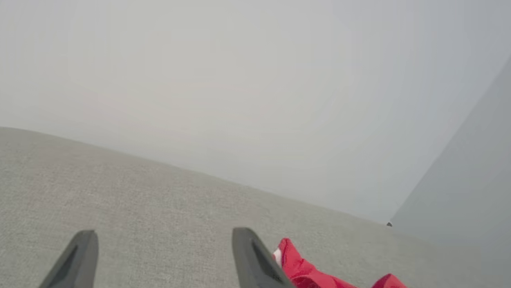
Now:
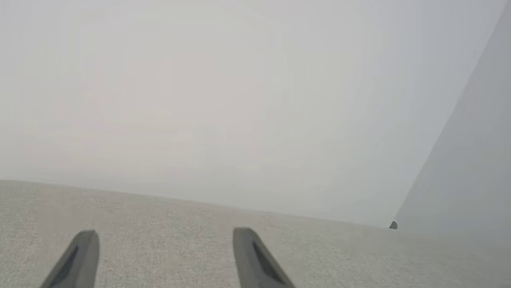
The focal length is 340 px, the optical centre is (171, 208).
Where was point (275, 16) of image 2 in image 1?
[311, 8]
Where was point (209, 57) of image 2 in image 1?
[241, 40]
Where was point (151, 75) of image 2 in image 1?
[183, 49]
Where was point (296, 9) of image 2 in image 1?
[332, 4]
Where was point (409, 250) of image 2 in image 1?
[402, 244]
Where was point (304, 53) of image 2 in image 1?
[332, 48]
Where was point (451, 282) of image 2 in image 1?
[435, 275]
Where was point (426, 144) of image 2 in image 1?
[433, 152]
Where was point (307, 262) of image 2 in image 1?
[310, 239]
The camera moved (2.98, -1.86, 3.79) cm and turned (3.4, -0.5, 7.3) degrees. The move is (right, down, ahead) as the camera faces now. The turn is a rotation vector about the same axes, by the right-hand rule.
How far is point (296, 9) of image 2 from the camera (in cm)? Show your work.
Match in image 1: (332, 4)
Lens distortion: small
With the camera's turn undone = (332, 4) rotated by (-3.4, 0.5, -7.3) degrees = (305, 12)
Shift in x = 305 - 296 = 9 px, too small to triangulate
Estimated depth ≈ 55.8 cm
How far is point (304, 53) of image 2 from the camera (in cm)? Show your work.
Match in image 1: (332, 48)
Lens distortion: small
With the camera's turn undone = (332, 48) rotated by (-3.4, 0.5, -7.3) degrees = (311, 53)
Shift in x = 311 - 304 = 7 px, too small to triangulate
Estimated depth ≈ 59.3 cm
